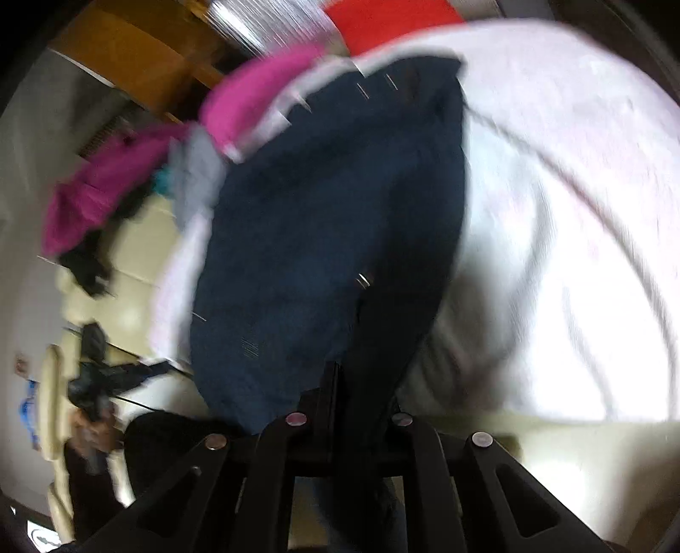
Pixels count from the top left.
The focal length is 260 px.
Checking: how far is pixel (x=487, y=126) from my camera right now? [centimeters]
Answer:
Around 16.9 centimeters
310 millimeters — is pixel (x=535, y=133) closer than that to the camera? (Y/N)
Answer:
Y
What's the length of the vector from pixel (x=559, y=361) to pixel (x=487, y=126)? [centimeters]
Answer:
Around 20.0 centimeters
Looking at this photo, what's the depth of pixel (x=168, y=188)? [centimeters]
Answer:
Around 69.7 centimeters
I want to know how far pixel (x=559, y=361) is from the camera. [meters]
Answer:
Around 0.104 meters
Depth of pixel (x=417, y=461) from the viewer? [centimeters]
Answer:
Around 5.5 centimeters
